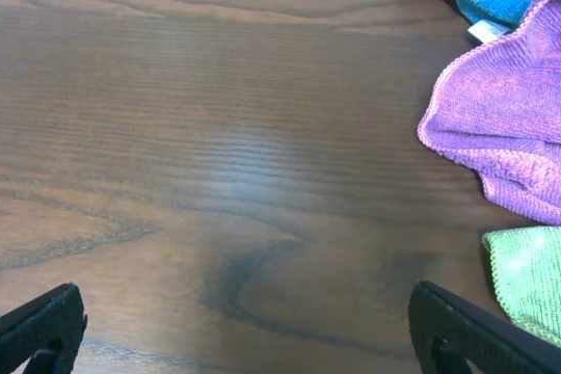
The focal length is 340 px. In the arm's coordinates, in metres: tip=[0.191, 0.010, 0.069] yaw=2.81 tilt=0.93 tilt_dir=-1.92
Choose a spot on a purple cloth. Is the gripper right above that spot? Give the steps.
Purple cloth: at (499, 121)
Spot straight below the gripper: (237, 336)
Gap right in the image ≈ 0.155 m
Gap up in the image ≈ 0.116 m
Image right, in the arm's axes = (cos(yaw), sin(yaw)) = (cos(2.81), sin(2.81)) = (-0.946, 0.326)
Image up, in the arm's axes = (-sin(yaw), cos(yaw)) = (-0.326, -0.946)
Move = gap right * image right + gap up * image up = 0.155 * (-0.946, 0.326) + 0.116 * (-0.326, -0.946) = (-0.184, -0.059) m
New position = tip + move = (0.191, 0.010) + (-0.184, -0.059) = (0.007, -0.049) m
Length of the move = sqrt((-0.184)^2 + (-0.059)^2) = 0.193 m
Lined up (within 0.02 m)? 0.193 >= 0.02, so no
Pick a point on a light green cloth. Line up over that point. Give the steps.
Light green cloth: at (533, 252)
Spot straight below the gripper: (237, 336)
Gap right in the image ≈ 0.156 m
Gap up in the image ≈ 0.040 m
Image right, in the arm's axes = (cos(yaw), sin(yaw)) = (cos(2.81), sin(2.81)) = (-0.946, 0.326)
Image up, in the arm's axes = (-sin(yaw), cos(yaw)) = (-0.326, -0.946)
Move = gap right * image right + gap up * image up = 0.156 * (-0.946, 0.326) + 0.040 * (-0.326, -0.946) = (-0.161, 0.013) m
New position = tip + move = (0.191, 0.010) + (-0.161, 0.013) = (0.030, 0.023) m
Length of the move = sqrt((-0.161)^2 + 0.013^2) = 0.162 m
Already lined up (within 0.02 m)? 0.162 >= 0.02, so no
